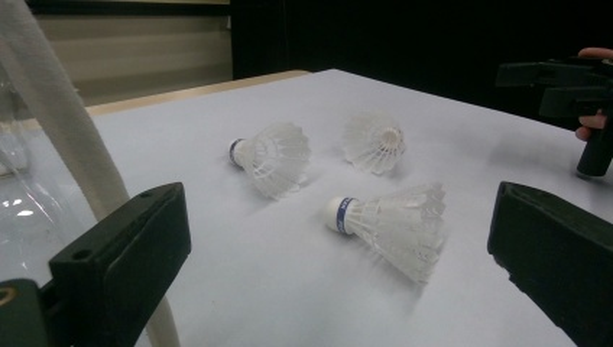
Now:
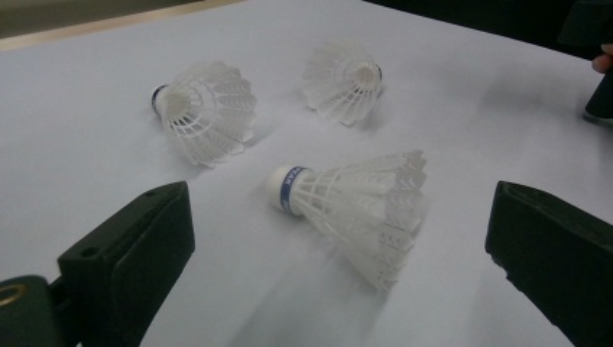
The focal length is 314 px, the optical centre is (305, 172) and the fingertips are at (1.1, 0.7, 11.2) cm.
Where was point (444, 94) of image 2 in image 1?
[456, 154]
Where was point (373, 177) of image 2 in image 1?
[406, 204]
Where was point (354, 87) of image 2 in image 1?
[381, 146]
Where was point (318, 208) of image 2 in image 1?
[368, 224]
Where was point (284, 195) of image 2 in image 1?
[340, 217]
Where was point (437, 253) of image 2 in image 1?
[458, 266]
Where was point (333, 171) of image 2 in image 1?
[377, 198]
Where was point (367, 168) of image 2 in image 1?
[402, 197]
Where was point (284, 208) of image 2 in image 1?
[339, 228]
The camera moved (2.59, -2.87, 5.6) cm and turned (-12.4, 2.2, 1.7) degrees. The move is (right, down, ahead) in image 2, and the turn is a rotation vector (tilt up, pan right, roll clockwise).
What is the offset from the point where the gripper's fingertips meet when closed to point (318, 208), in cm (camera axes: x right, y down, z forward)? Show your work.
Match in image 1: (368, 224)
Lens distortion: small
Corrected for the turn = (368, 224) rotated by (12.4, -2.2, -1.7) degrees = (355, 154)
Disparity in y = 154 - 208 = -54 px
Pixels from centre = 154 - 172 = -18 px
Depth = (focal length * move down - pixels from centre * move ahead) / disparity = (314 * (-2.87) - (-18) * 5.6) / (-54) = (-901.18 - (-100.8)) / (-54) = -800.38 / (-54) = 14.8 cm
Right of the camera = (x - centre x) * depth / focal length = (318 - 305) * 14.8 / 314 = 0.6 cm
Down from the camera = (y - centre y) * depth / focal length = (208 - 172) * 14.8 / 314 = 1.7 cm
From the fingertips = (right, down, depth) - fingertips = (0.6, 1.7, 14.8) - (1.1, 0.7, 11.2) = (-0.5, 1.0, 3.6) cm
Between the fingers? no
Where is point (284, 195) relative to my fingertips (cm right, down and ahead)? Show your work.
Match in image 1: (340, 217)
Lens distortion: small
Corrected for the turn = (340, 217) rotated by (12.4, -2.2, -1.7) degrees = (328, 148)
Disparity in y = 148 - 195 = -47 px
Pixels from centre = 148 - 172 = -24 px
Depth = (focal length * move down - pixels from centre * move ahead) / disparity = (314 * (-2.87) - (-24) * 5.6) / (-47) = (-901.18 - (-134.4)) / (-47) = -766.78 / (-47) = 16.3 cm
Right of the camera = (x - centre x) * depth / focal length = (284 - 305) * 16.3 / 314 = -1.1 cm
Down from the camera = (y - centre y) * depth / focal length = (195 - 172) * 16.3 / 314 = 1.2 cm
From the fingertips = (right, down, depth) - fingertips = (-1.1, 1.2, 16.3) - (1.1, 0.7, 11.2) = (-2.2, 0.5, 5.1) cm
Between the fingers? no
